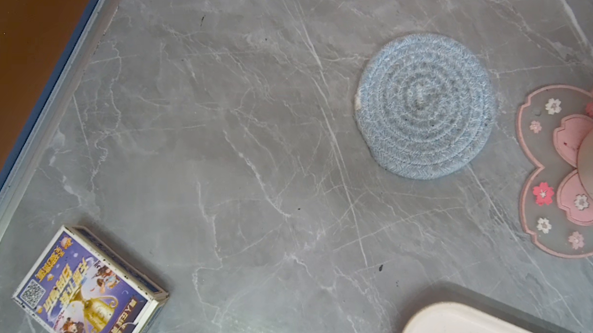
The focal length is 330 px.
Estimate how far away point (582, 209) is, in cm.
23.4
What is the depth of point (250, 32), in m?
0.272
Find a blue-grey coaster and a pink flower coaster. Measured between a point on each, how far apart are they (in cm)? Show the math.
Blue-grey coaster: pixel (425, 98), depth ≈ 24.9 cm
Pink flower coaster: pixel (571, 228), depth ≈ 23.2 cm
Offset in the image plane ≈ 13.4 cm
Depth offset = 24.9 − 23.2 = 1.7 cm
Straight-line distance = √(offset in the image plane² + depth offset²) = √(13.4² + 1.7²) = 13.5 cm
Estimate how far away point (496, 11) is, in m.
0.263
